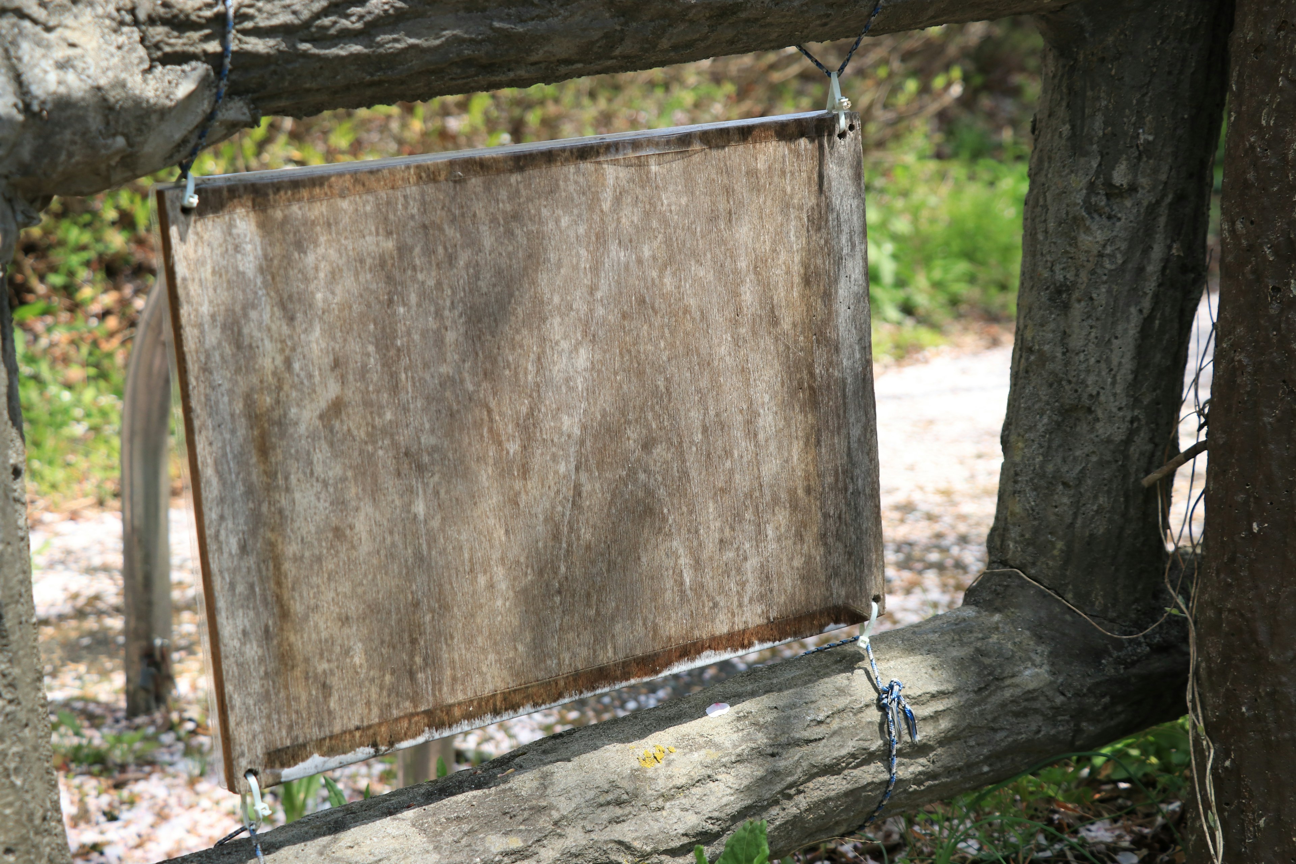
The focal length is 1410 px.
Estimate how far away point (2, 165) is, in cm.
94.7
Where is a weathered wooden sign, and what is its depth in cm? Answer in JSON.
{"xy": [520, 424], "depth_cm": 114.7}
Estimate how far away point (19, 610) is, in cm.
98.6
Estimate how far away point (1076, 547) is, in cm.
141.3
